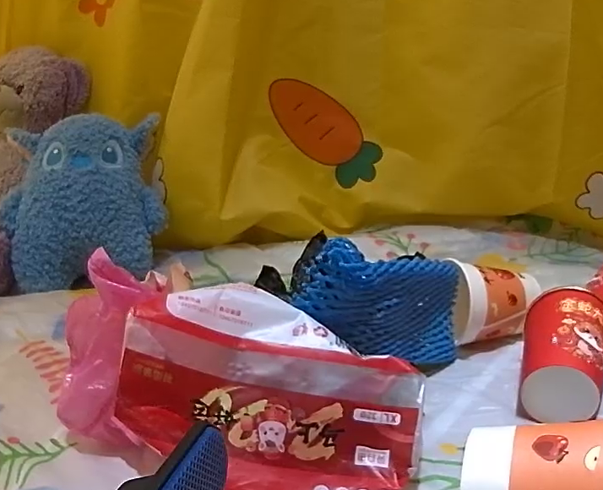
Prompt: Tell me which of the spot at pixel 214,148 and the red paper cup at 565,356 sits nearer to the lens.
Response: The red paper cup at 565,356.

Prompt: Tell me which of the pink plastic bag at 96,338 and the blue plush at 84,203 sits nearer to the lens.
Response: The pink plastic bag.

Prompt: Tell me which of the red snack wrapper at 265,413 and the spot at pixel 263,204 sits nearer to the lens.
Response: The red snack wrapper at 265,413.

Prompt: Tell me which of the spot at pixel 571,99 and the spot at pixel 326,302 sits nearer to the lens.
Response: The spot at pixel 326,302.

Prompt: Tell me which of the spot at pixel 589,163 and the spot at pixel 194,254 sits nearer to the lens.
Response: The spot at pixel 589,163.

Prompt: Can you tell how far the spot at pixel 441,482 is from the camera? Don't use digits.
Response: Two hundred forty-six millimetres.

